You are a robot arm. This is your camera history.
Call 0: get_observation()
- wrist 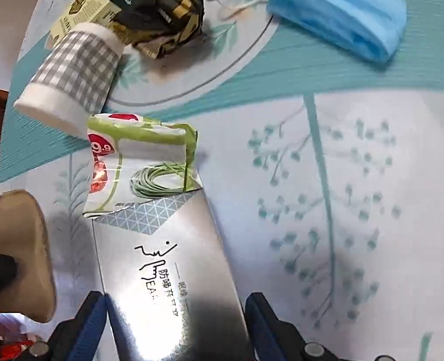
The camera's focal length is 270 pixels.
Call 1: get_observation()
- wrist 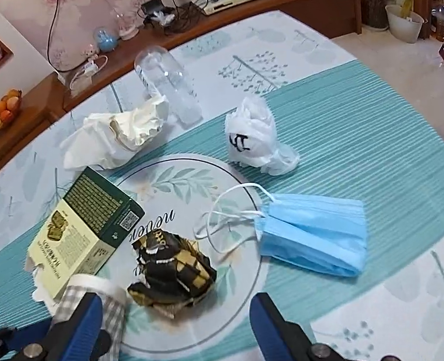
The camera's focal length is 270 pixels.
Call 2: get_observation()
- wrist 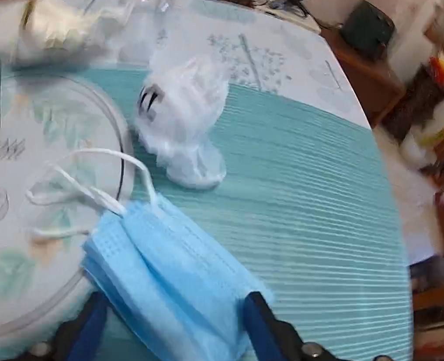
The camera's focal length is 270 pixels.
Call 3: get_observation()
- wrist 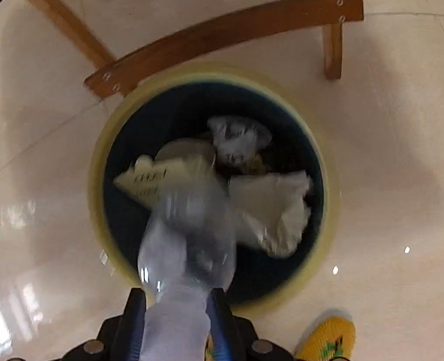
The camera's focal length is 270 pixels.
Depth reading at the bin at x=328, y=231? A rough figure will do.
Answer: As far as I can tell, the bin at x=328, y=231 is 0.21 meters from the camera.
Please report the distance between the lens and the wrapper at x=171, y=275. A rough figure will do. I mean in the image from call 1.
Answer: The wrapper at x=171, y=275 lies at roughly 0.16 meters from the camera.
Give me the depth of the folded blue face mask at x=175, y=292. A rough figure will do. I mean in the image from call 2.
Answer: The folded blue face mask at x=175, y=292 has a depth from the camera of 0.10 meters.
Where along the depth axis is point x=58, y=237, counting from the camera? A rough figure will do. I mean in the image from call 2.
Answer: The z-distance from the camera to point x=58, y=237 is 0.12 meters.
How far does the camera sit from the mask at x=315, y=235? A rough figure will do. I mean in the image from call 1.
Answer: The distance between the camera and the mask at x=315, y=235 comes out to 0.17 meters.
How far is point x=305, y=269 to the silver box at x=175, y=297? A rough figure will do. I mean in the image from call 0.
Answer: Measured point to point, point x=305, y=269 and the silver box at x=175, y=297 are 0.07 meters apart.
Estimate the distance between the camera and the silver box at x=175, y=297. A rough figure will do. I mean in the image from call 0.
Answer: The silver box at x=175, y=297 is at a depth of 0.10 meters.
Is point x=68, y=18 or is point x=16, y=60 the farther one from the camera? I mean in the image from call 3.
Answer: Looking at point x=68, y=18 and point x=16, y=60, the one further back is point x=16, y=60.
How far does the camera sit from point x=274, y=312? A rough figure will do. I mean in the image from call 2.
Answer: Measured from the camera, point x=274, y=312 is 0.13 meters away.
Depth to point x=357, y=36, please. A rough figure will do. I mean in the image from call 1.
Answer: Point x=357, y=36 lies at roughly 1.34 meters from the camera.
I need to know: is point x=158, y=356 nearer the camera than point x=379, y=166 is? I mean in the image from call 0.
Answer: Yes.
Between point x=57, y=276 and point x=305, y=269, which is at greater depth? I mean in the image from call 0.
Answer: Of point x=57, y=276 and point x=305, y=269, the one farther from the camera is point x=57, y=276.
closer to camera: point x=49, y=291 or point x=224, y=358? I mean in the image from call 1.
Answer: Between point x=49, y=291 and point x=224, y=358, the one closer to the camera is point x=224, y=358.
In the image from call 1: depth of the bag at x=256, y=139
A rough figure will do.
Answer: The estimated depth of the bag at x=256, y=139 from the camera is 0.21 meters.
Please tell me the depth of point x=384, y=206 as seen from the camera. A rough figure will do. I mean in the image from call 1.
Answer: The z-distance from the camera to point x=384, y=206 is 0.20 meters.
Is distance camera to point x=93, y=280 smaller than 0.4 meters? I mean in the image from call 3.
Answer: No.
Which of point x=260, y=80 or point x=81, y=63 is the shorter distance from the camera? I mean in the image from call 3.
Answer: Of point x=260, y=80 and point x=81, y=63, the one in front from the camera's view is point x=260, y=80.
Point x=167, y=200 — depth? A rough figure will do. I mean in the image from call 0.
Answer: Point x=167, y=200 lies at roughly 0.12 meters from the camera.
